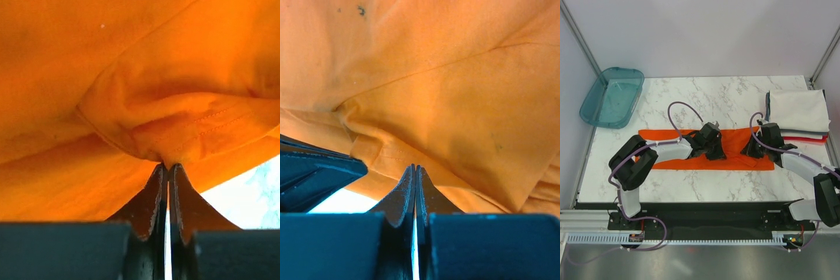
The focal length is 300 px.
The side-to-side move that centers the gripper on the orange t-shirt @ (76, 41) is 34 mm to the left.
From the viewpoint of this photo, the orange t-shirt @ (76, 41) is 113 mm away.
